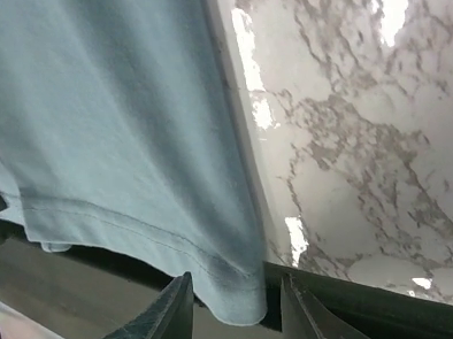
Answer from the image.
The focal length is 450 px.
Question: How far are you from the cloth @ (51, 70)? Measure from the fingertips. Report lengths in cm. Return JSON.
Answer: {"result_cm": 10.0}

